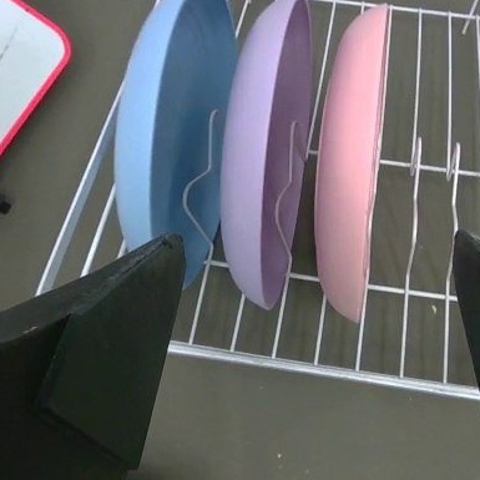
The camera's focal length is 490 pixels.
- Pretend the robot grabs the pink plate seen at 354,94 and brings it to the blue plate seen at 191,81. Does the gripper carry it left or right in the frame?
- Left
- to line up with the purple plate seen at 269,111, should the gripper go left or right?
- Left
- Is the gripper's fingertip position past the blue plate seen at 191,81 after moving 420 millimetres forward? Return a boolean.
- True
